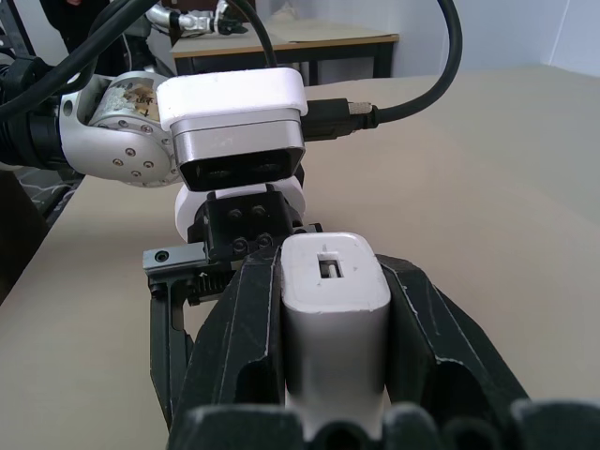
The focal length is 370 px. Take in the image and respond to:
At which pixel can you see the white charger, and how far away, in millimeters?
(335, 314), 69 millimeters

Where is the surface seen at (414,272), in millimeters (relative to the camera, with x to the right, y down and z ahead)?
(25, 10, 78)

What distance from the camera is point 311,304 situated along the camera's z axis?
7.0 cm

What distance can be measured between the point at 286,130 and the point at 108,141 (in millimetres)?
138

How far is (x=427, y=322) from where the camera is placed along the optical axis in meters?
0.06

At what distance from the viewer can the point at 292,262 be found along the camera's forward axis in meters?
0.08

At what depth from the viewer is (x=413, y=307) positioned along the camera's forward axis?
0.220ft

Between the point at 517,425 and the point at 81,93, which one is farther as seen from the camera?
the point at 81,93

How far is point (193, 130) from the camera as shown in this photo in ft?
0.37

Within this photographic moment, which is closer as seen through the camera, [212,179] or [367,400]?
[367,400]

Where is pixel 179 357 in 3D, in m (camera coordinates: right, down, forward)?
(-0.038, 0.044, 0.121)

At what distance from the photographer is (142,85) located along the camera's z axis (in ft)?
0.71

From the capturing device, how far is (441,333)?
0.06 meters

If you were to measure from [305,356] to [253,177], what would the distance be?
3.61 inches

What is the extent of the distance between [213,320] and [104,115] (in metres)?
0.18

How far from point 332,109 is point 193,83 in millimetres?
52

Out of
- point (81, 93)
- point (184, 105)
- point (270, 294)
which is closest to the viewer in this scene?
point (270, 294)

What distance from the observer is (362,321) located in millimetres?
69
